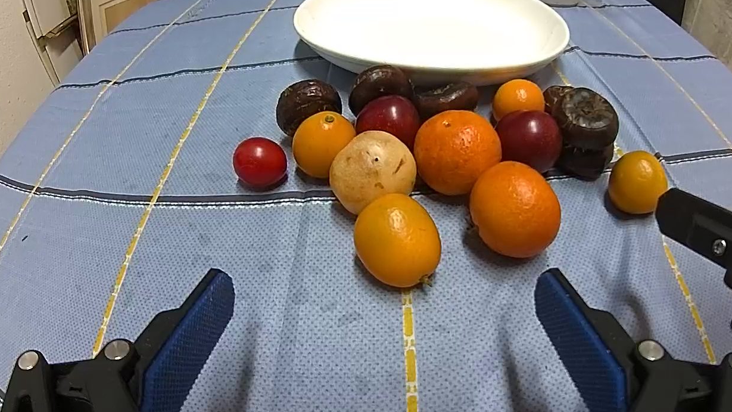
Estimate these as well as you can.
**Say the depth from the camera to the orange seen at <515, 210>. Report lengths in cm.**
Around 14.8 centimeters.

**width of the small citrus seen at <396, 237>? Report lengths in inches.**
Around 1.6 inches.

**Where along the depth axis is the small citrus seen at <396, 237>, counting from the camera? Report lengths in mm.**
Around 146 millimeters.

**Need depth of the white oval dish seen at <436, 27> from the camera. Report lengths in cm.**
Around 36.0 centimeters.

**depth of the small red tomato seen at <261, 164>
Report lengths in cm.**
Around 19.4 centimeters.

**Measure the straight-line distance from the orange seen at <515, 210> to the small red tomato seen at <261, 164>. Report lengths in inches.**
Around 5.2 inches.

